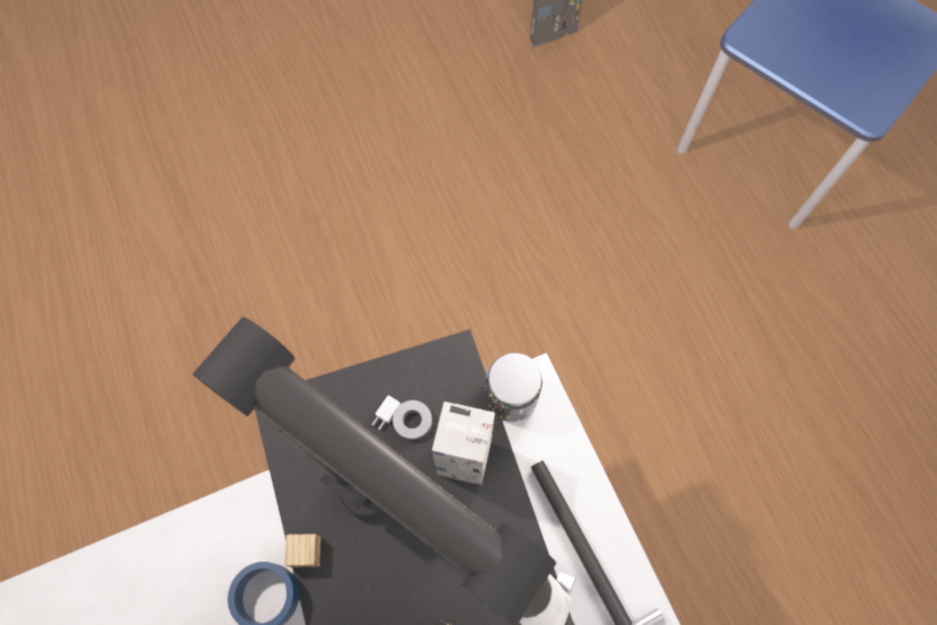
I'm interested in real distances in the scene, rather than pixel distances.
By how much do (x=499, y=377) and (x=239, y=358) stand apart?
1.720 ft

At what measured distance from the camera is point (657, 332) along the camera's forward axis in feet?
6.801

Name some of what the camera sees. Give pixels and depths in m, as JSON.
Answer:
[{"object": "jar", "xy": [512, 387], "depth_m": 1.194}, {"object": "cube", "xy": [303, 551], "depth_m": 1.167}]

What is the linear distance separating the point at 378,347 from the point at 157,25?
1293mm

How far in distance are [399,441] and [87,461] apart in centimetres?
109.2

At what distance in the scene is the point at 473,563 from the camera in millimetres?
767

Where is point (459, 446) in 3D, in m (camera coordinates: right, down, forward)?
(-0.013, 0.184, 1.071)

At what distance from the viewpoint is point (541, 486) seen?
1231 millimetres

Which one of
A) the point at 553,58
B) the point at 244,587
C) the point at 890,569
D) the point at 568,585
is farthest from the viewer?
the point at 553,58

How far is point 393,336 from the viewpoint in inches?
81.47

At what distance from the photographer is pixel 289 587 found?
114.5cm

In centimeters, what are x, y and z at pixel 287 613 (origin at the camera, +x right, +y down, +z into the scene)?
(-26.4, 43.9, 113.7)

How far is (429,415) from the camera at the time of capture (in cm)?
126.8

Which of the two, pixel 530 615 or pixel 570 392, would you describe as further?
pixel 570 392

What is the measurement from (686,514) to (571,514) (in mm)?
807

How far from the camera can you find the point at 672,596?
1834 mm

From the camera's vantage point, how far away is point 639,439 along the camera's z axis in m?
1.968

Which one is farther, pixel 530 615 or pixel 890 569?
pixel 890 569
